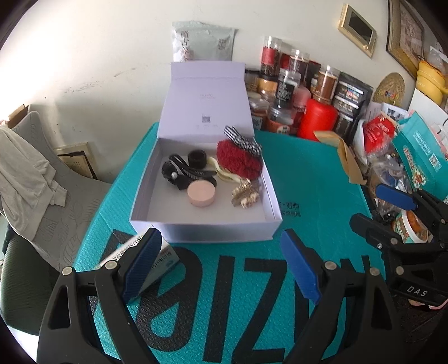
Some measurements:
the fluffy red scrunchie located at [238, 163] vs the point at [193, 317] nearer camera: the point at [193, 317]
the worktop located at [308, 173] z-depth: 399 mm
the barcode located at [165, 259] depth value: 199 mm
